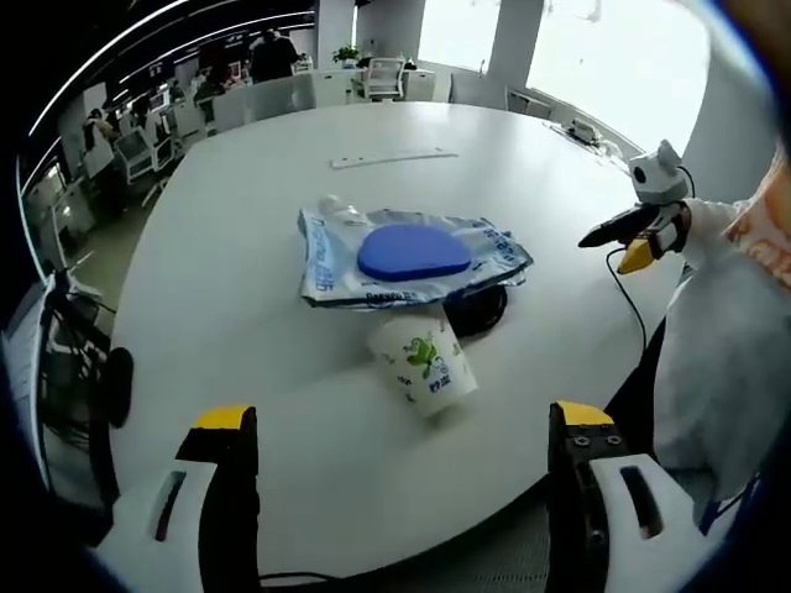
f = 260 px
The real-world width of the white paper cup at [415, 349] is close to 6 cm.
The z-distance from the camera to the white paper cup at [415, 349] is 19 cm.
